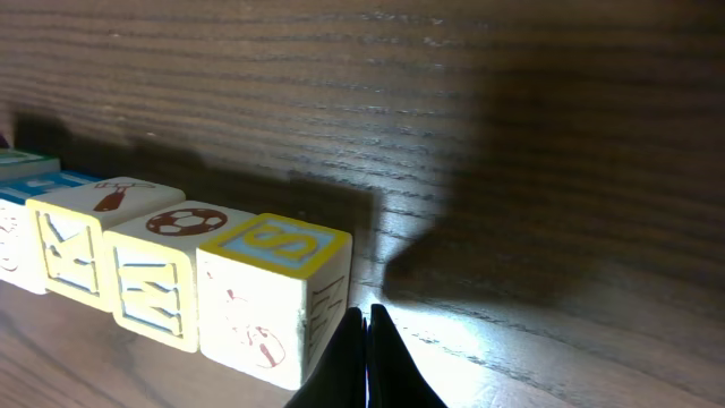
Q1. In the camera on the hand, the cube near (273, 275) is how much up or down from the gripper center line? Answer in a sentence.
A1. The TCP, moving up or down in the tool frame to center on the cube near (273, 275), needs to go 24 millimeters up.

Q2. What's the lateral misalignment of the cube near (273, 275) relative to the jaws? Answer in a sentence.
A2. Relative to the jaws, the side-to-side position of the cube near (273, 275) is 18 millimeters left.

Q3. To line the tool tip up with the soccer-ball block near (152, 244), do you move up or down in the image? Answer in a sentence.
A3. In the wrist camera image, pointing straight at the soccer-ball block near (152, 244) requires the gripper to move up.

